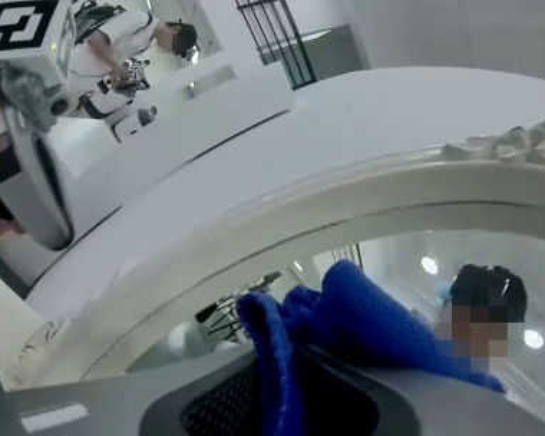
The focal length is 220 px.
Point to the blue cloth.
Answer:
(366, 311)

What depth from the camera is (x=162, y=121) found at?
93.0 centimetres

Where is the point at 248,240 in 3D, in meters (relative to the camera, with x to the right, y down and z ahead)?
(-0.022, 0.020, 0.198)

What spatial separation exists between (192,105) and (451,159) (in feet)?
3.560

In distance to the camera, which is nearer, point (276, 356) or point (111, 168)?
point (276, 356)

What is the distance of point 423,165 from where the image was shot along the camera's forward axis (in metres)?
0.152

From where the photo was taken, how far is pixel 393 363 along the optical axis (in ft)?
0.238

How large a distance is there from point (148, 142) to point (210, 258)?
3.230ft

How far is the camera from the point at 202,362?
0.077 metres

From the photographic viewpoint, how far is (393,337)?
0.250ft

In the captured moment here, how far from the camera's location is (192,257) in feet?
0.639

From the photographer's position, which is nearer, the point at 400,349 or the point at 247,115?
the point at 400,349

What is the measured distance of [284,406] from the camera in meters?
0.075

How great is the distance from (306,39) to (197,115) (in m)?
3.476

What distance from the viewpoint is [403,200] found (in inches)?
6.35

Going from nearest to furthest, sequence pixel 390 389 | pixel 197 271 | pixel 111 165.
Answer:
pixel 390 389 → pixel 197 271 → pixel 111 165

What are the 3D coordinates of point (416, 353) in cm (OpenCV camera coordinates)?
(5.9, 5.5, 6.9)

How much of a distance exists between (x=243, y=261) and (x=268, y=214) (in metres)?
0.054
